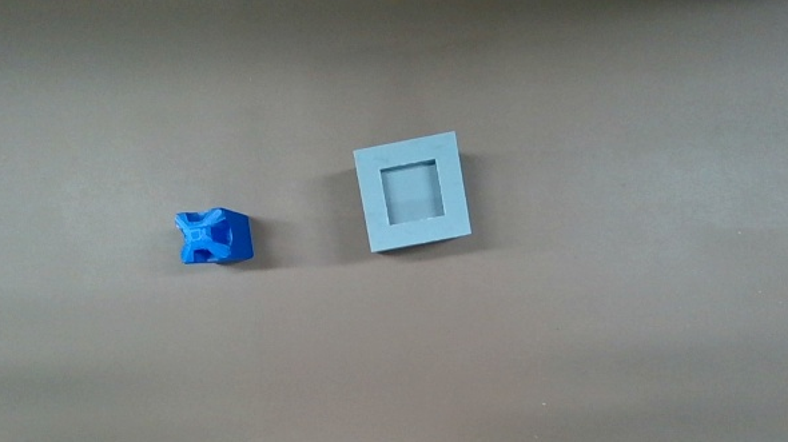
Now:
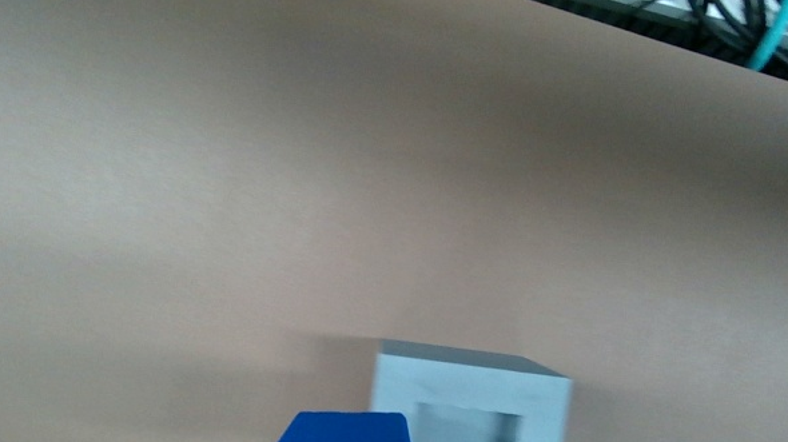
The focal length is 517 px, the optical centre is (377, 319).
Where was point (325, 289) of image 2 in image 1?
[319, 147]
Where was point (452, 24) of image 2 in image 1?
out of view
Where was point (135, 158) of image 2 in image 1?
[191, 109]
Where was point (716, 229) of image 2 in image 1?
[538, 31]
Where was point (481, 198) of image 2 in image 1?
[391, 63]
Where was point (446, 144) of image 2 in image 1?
[361, 39]
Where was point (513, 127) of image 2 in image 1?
[396, 14]
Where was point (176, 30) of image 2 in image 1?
[189, 28]
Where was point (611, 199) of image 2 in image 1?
[468, 36]
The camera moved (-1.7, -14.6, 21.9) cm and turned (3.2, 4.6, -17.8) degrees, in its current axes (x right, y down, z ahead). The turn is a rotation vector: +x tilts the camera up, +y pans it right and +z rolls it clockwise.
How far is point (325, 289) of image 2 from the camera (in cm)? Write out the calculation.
Match in image 1: (319, 147)
Lens distortion: small
With the camera's turn undone = (319, 147) rotated by (-3.2, -4.6, 17.8) degrees = (329, 161)
Shift in y = 161 − 289 = -128 px
Pixels from centre = 161 − 319 = -158 px
Depth = (focal length × move down − pixels from centre × move ahead) / shift = (517 × (-14.6) − (-158) × 21.9) / (-128) = (-7548.2 − (-3460.2)) / (-128) = -4088 / (-128) = 31.9 cm
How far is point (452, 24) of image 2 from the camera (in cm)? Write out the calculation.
Match in image 1: out of view, so can't triangulate
Depth by eye ≈ 30.8 cm
